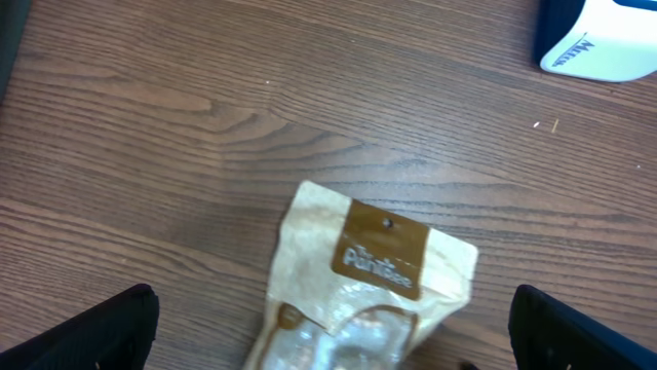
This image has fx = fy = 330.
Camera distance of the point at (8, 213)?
27.3 centimeters
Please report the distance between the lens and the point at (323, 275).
27.3 centimeters
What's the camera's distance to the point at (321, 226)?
27.8 centimeters
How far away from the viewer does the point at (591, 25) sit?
23.5 centimeters
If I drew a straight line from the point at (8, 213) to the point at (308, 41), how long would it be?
28.8 centimeters
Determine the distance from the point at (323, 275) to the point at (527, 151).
20.6 centimeters
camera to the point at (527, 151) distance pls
29.0 centimeters
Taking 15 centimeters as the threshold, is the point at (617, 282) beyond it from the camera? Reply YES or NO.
YES
